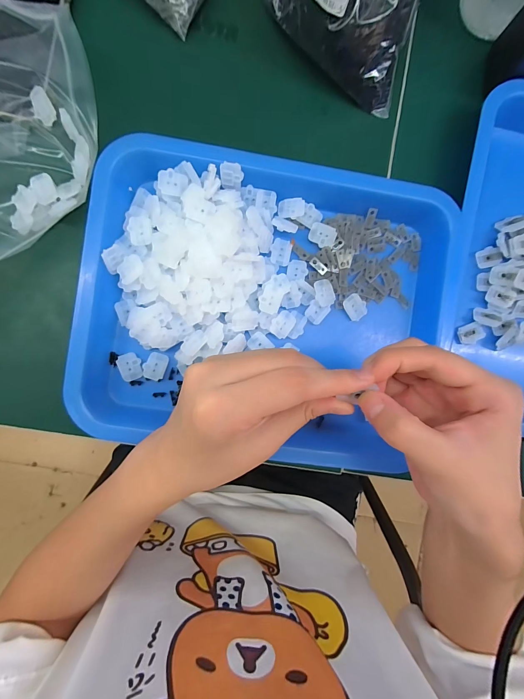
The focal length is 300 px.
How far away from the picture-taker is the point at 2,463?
884 mm

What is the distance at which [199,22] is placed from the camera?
0.251 meters

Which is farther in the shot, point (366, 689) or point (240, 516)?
point (240, 516)

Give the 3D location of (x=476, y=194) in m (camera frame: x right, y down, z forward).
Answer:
(0.170, -0.123, 0.239)

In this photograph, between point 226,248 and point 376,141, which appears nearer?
point 226,248

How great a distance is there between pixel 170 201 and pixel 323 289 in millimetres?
138

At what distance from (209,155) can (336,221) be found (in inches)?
4.40

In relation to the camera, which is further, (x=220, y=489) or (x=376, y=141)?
(x=220, y=489)

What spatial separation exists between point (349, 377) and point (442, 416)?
0.253ft

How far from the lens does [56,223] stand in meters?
0.236

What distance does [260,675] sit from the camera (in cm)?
21.7

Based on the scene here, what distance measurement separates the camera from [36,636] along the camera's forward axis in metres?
0.220

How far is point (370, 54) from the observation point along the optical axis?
0.228 m

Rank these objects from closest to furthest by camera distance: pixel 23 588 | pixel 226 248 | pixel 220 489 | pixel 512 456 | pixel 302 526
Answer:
1. pixel 512 456
2. pixel 226 248
3. pixel 23 588
4. pixel 302 526
5. pixel 220 489

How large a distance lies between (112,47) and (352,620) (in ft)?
1.795

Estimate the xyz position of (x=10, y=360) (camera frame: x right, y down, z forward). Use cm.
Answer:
(-19.8, 0.8, 23.7)

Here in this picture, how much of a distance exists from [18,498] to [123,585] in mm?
905

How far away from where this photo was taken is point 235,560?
328 millimetres

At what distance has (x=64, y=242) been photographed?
0.242m

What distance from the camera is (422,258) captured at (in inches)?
10.10

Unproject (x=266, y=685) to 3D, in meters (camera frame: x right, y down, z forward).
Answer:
(0.003, 0.236, 0.211)

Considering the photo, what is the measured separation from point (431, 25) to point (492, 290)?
0.263 m

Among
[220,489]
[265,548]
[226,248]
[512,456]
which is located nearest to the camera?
[512,456]
